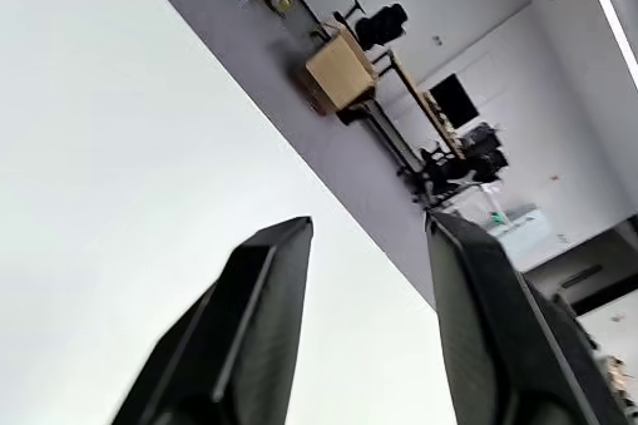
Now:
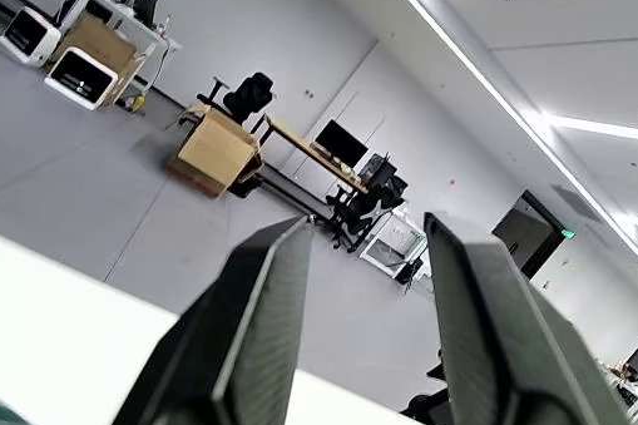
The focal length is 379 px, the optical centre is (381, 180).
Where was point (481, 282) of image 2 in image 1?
on the gripper
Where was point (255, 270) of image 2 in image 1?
on the gripper
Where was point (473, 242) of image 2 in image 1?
on the gripper
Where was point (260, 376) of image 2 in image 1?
on the gripper
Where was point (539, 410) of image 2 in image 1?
on the gripper
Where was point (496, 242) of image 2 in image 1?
on the gripper
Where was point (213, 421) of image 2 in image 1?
on the gripper
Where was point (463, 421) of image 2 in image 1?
on the gripper
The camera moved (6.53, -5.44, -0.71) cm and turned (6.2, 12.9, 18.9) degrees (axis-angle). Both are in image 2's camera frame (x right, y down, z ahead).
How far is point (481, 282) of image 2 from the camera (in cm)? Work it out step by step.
Same point in image 1: it moves with the camera, so can't triangulate
Depth ≈ 6.4 cm
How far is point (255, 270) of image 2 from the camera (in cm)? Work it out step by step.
Same point in image 1: it moves with the camera, so can't triangulate
Depth ≈ 7.0 cm
